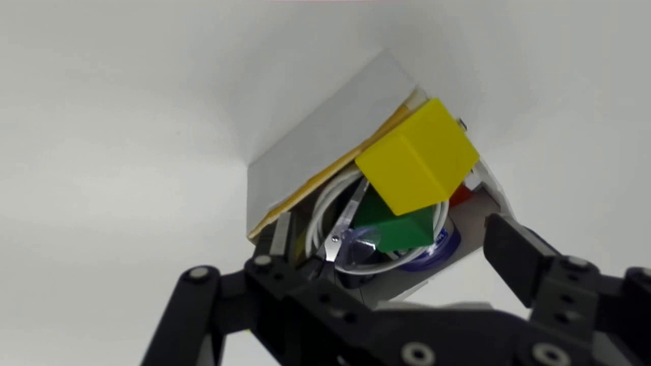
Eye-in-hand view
<question>How far away does the yellow block at x=417, y=157 sit from the point where this was shot in inches? Round it.</question>
<answer>8</answer>
<question>Say the depth of the green block at x=399, y=229. Measure in inches. Round it.</question>
<answer>11</answer>
<question>Which is at a greater distance from the camera, pixel x=510, y=186 or pixel x=293, y=163?</question>
<answer>pixel x=510, y=186</answer>
<question>Is the gap between the camera and the box at x=325, y=140 smaller than 30 inches? Return a boolean.</question>
<answer>true</answer>
<question>Say how far pixel x=459, y=134 is from the box at x=325, y=140. Measure in inches. Round it.</question>
<answer>4</answer>
